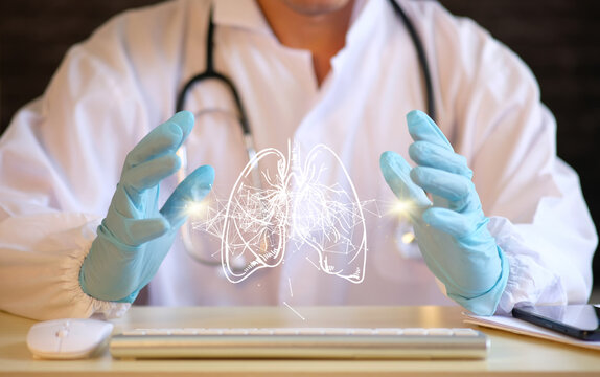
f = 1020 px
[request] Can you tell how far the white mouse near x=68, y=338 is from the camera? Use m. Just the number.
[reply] 0.776
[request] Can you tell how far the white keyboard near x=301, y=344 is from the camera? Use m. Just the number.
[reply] 0.762
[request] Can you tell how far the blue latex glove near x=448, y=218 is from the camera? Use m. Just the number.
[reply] 0.820
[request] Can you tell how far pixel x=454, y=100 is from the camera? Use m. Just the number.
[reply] 1.158
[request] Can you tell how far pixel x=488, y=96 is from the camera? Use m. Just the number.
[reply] 1.146
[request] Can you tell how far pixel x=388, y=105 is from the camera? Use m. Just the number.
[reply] 1.151
